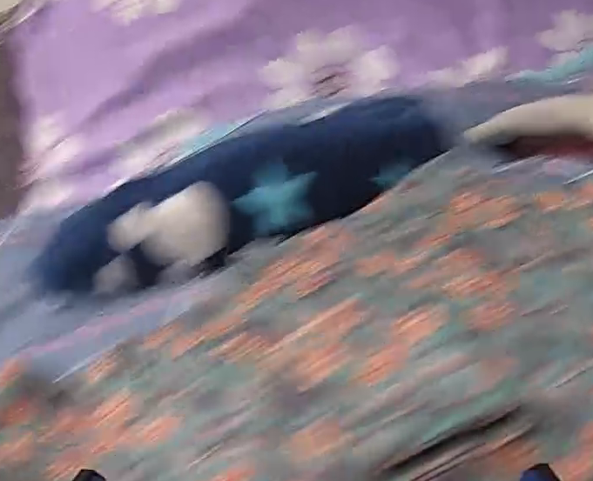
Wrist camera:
Which of these is closer to the viewer: the spot at x=329, y=294 or the spot at x=472, y=193?
a. the spot at x=472, y=193 b. the spot at x=329, y=294
Answer: b
Is the spot at x=270, y=103 or is the spot at x=254, y=172 the farther one from the camera?
a. the spot at x=270, y=103 b. the spot at x=254, y=172
Answer: a
does the spot at x=61, y=464 sit further than 47 cm away from the lens
a. No b. Yes
Answer: a
What is the distance between the camera and the spot at x=496, y=25?
a. 100.7 cm b. 64.3 cm
Answer: a
I'd like the distance from the camera to the spot at x=200, y=438.
a. 22.0 cm b. 13.4 cm
Answer: a
Distance of the spot at x=472, y=193 relative to the spot at x=496, y=25?
a. 43.0 cm b. 83.7 cm
Answer: b
Estimate the real-world distance between the spot at x=270, y=103 and the spot at x=200, y=438.
a. 83.0 cm b. 165.8 cm
Answer: a
